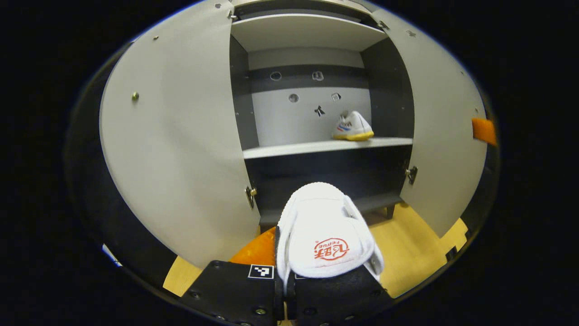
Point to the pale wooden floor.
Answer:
[416, 254]

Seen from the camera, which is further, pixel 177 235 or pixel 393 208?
pixel 393 208

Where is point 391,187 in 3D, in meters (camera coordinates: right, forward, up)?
(0.345, 0.390, -0.084)

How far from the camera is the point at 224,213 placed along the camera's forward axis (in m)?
0.189

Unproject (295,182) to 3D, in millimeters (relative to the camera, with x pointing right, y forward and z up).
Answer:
(26, 512, -70)

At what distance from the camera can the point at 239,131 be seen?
0.328 meters

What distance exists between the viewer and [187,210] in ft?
0.377

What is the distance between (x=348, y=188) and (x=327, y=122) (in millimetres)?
293

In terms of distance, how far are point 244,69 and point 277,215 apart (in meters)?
0.530

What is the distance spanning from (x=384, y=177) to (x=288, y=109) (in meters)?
0.454

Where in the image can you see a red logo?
[332,249]

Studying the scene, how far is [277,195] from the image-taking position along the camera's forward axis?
1.468ft

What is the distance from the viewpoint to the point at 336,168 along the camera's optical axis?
564mm

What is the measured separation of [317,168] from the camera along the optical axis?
0.571 meters

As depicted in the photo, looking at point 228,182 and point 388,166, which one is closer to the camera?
point 228,182

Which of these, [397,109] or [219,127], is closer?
[219,127]

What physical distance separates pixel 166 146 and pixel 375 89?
621mm

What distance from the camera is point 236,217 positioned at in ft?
0.739

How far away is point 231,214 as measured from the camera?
21.0cm
